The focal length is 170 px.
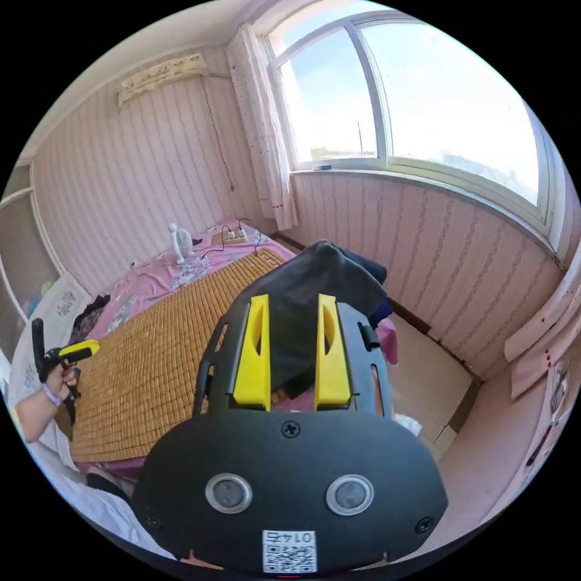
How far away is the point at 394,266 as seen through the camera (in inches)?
40.16

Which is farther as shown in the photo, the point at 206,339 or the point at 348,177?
the point at 348,177

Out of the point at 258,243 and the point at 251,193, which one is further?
the point at 251,193

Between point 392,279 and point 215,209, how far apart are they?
185.6 cm

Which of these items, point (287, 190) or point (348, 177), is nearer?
point (348, 177)

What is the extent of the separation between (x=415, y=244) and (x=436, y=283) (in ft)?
0.878

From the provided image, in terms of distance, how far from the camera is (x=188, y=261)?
3.679 ft

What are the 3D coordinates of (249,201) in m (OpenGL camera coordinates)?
(-0.498, 1.101, -1.787)

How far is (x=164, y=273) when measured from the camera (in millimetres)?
1068

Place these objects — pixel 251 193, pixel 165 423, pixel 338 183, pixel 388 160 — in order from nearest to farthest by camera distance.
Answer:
pixel 165 423 → pixel 388 160 → pixel 338 183 → pixel 251 193

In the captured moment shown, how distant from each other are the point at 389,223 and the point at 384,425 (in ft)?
3.717

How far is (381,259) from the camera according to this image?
1.090 metres

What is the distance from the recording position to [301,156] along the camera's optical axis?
4.372 feet

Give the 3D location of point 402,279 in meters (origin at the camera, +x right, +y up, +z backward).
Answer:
(0.758, 0.108, -1.009)

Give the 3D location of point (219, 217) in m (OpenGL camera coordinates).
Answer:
(-0.806, 0.881, -1.705)

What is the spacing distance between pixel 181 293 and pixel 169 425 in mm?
673

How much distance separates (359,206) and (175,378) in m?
1.338

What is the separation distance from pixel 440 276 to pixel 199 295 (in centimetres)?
131.9

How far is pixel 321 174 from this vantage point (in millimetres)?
1097

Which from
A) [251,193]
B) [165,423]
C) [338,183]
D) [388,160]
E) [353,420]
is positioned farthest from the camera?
[251,193]

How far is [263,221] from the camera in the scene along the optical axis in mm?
2004

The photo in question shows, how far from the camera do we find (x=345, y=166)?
40.63 inches

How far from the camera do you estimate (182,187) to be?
4.280 ft
